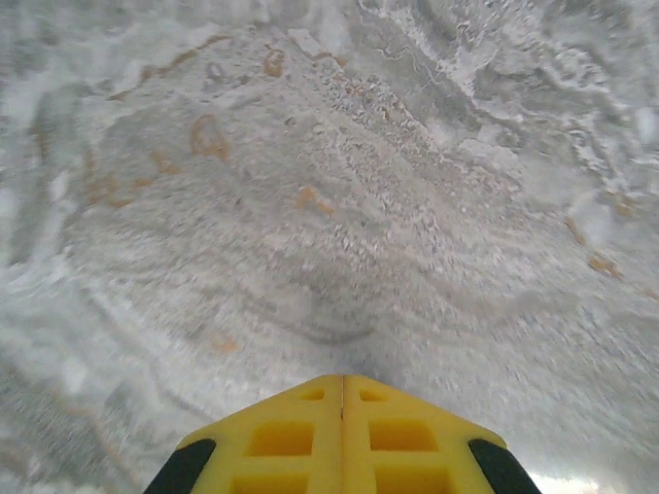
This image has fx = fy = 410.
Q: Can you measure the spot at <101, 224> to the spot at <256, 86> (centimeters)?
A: 7.8 centimeters.
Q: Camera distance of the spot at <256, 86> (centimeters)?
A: 13.7 centimeters.
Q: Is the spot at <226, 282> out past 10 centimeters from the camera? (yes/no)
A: Yes.
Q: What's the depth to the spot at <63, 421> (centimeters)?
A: 16.5 centimeters.
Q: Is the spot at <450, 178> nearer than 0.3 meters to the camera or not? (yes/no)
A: Yes.
